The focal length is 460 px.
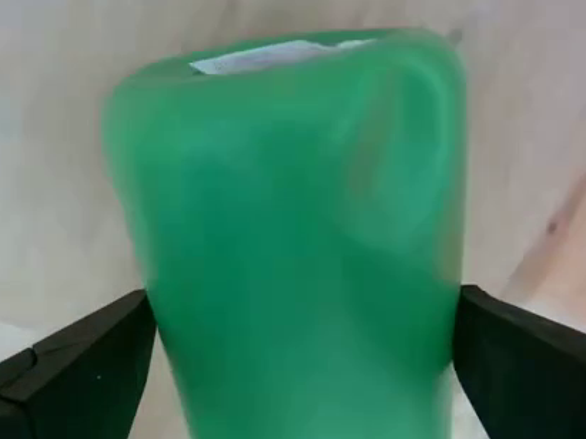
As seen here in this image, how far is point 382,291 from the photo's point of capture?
9.6 centimetres

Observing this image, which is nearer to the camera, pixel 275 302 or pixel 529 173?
pixel 275 302

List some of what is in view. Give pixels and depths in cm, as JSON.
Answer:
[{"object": "green bottle", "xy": [293, 231], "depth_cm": 8.9}]

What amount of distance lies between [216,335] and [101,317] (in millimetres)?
24

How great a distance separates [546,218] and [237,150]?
12.6 cm

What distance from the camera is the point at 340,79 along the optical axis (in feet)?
0.29

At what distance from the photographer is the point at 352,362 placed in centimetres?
10.0

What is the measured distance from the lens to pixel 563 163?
0.510 feet

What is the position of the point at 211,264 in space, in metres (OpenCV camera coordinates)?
(-0.016, 0.009, 0.091)

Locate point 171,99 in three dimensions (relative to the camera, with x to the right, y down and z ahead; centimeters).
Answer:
(-2.3, -2.3, 8.6)

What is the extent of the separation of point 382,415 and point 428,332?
2.2 cm

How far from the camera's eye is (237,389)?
10.0 centimetres

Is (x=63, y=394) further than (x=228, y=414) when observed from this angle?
No

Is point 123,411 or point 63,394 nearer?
point 63,394

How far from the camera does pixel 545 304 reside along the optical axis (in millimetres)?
182

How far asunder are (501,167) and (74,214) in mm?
133

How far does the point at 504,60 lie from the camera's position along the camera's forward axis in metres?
0.14

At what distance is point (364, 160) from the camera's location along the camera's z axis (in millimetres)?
89
